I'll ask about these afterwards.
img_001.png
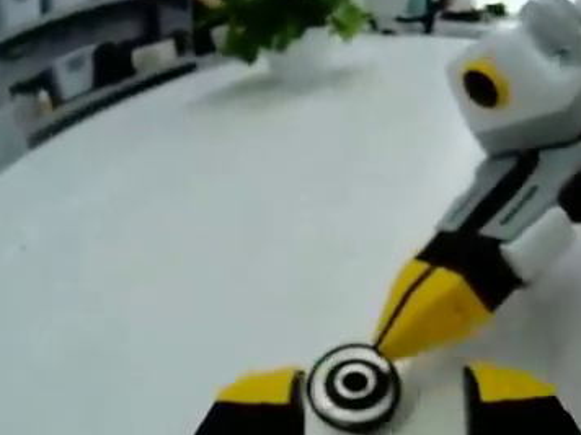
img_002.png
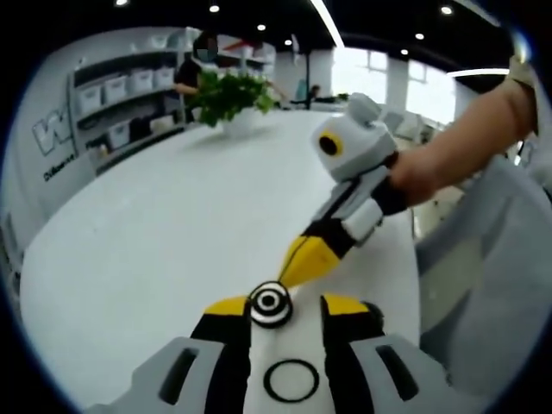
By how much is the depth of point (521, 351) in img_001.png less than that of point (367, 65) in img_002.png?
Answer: 3086mm
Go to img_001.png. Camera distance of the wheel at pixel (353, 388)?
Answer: About 151mm
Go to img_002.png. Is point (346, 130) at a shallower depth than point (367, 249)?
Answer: Yes
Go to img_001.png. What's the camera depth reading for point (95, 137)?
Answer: About 691mm
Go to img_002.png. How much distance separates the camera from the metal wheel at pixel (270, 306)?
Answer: About 150mm
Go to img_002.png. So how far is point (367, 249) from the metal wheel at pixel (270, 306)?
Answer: About 151mm
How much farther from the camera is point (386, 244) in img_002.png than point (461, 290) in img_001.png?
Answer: 107mm
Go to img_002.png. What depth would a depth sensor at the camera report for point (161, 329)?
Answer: About 134mm
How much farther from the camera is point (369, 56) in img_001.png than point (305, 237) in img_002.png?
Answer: 822mm
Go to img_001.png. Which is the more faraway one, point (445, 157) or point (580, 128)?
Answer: Point (445, 157)
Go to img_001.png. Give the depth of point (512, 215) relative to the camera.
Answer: About 124mm
